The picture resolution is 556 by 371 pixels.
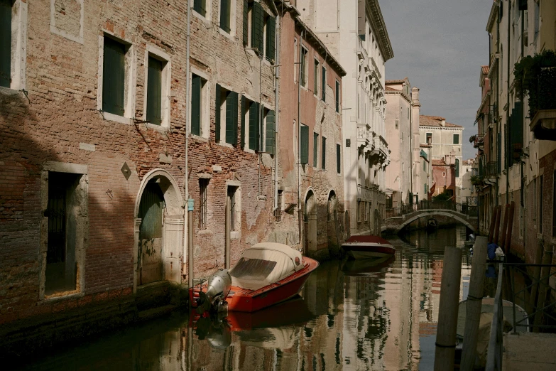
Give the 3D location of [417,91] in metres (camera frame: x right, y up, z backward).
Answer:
(14.29, 9.61, -63.88)

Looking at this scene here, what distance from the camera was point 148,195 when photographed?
39.1 feet

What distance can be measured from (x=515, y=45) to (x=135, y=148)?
15.7m

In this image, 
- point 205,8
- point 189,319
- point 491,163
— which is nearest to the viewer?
point 189,319

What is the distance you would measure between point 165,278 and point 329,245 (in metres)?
13.5

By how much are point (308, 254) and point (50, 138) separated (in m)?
14.6

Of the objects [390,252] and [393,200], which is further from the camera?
[393,200]

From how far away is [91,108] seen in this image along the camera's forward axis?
975 cm

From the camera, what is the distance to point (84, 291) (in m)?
9.52

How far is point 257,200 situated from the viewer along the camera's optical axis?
16.7 meters

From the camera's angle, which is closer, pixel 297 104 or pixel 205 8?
pixel 205 8

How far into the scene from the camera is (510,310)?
28.3 feet

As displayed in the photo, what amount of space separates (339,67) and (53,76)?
18.5 metres

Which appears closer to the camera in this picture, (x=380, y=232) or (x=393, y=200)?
(x=380, y=232)

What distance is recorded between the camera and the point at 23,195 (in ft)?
27.4

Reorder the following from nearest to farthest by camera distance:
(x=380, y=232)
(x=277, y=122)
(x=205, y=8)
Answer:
1. (x=205, y=8)
2. (x=277, y=122)
3. (x=380, y=232)

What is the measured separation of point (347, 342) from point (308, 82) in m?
13.3

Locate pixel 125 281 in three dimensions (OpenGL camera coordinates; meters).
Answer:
(-2.58, -1.62, -10.58)

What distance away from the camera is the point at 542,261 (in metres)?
12.4

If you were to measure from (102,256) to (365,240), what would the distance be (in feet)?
53.1

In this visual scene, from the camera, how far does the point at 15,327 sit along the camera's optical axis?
8.04 metres

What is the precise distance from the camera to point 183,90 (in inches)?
492

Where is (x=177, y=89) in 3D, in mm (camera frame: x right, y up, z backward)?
(-1975, 1884, -12336)
